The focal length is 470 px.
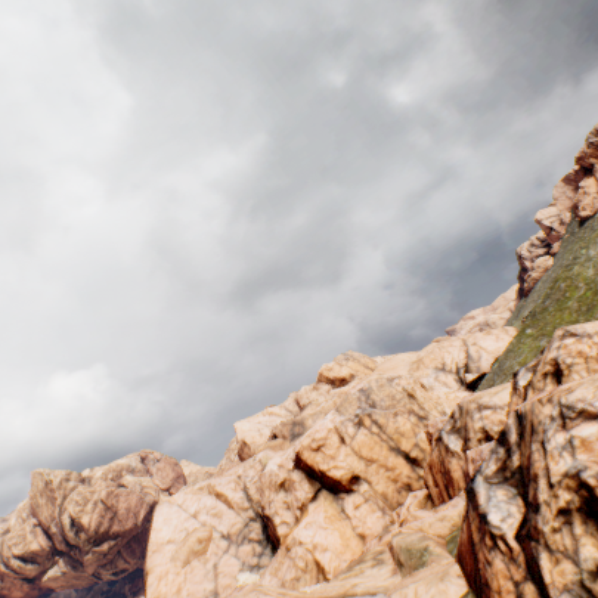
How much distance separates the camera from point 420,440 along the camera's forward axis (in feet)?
219

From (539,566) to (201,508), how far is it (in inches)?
2667

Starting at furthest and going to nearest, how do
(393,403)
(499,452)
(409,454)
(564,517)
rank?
(393,403) > (409,454) > (499,452) > (564,517)

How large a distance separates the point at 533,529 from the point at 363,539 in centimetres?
4847

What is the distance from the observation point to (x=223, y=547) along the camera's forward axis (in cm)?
7136

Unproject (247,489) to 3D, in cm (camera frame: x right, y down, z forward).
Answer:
(-800, 2783, 7458)

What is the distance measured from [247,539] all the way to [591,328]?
191 ft

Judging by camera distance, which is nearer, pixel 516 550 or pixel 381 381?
pixel 516 550

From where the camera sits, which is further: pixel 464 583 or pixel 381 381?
pixel 381 381

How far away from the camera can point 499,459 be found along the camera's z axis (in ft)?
66.8

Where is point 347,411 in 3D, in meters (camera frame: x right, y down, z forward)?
(6.69, 15.40, 70.41)

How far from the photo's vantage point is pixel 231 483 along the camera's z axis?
7557cm

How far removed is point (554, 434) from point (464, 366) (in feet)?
225

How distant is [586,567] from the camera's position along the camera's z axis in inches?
569

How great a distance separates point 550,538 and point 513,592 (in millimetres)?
2568

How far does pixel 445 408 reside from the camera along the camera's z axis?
7389 cm

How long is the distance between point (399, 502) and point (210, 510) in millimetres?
28571

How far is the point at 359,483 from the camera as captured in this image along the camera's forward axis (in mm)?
64512

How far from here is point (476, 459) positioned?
1022 inches

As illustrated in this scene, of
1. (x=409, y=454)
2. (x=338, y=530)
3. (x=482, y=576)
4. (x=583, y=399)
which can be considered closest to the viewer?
(x=583, y=399)

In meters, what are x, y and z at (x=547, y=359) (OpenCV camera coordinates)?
(15.27, 3.48, 30.99)

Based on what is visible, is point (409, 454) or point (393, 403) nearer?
point (409, 454)

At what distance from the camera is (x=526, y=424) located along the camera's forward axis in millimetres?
18865
